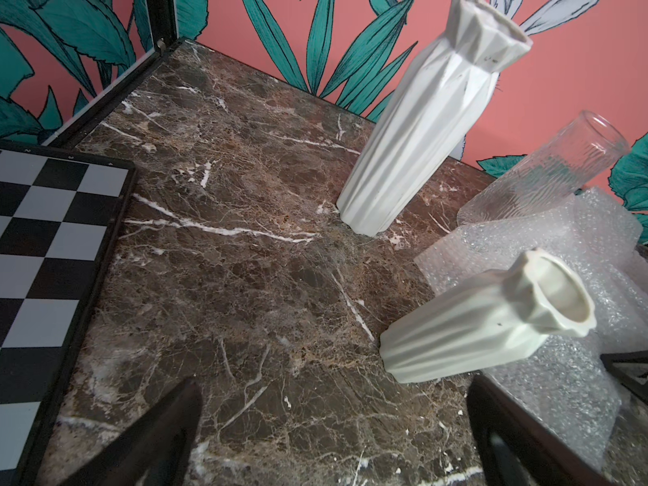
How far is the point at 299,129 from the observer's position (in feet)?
1.43

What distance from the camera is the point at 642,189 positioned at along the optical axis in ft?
1.88

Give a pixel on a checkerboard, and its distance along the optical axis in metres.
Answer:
[14,235], 0.222 metres

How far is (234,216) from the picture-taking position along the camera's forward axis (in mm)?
323

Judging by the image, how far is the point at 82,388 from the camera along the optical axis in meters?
0.21

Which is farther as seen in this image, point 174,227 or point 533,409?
point 533,409

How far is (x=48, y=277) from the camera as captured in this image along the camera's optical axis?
0.708ft

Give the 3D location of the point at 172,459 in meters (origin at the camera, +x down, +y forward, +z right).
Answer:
(0.061, 0.085, -0.045)

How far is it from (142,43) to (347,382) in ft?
1.88

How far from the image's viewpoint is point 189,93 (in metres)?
0.40

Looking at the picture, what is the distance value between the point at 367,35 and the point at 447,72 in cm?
30.5

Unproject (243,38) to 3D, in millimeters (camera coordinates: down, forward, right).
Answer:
(-336, 475, -141)

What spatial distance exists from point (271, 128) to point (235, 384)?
0.33 meters

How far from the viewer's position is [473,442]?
0.935ft

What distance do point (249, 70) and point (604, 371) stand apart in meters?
0.71

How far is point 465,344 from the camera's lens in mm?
195

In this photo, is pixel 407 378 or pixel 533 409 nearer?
pixel 407 378
